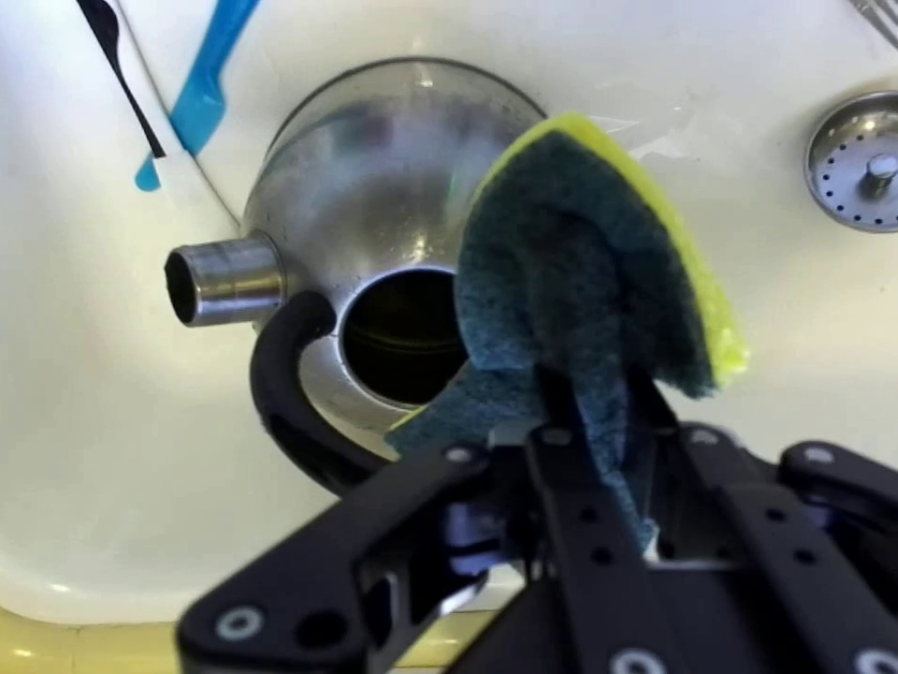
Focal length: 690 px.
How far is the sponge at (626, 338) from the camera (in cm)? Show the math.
True size ≈ 6.2 cm
Endpoints: (456, 271), (728, 379)
Apparent size = √((728 - 456)² + (379 - 271)²) = 293 px
Distance from the camera = focal length × true size / apparent size = 690 × 6.2 / 293 = 14.6 cm
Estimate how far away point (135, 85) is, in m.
0.352
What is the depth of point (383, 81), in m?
0.337
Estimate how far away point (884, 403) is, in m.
0.475
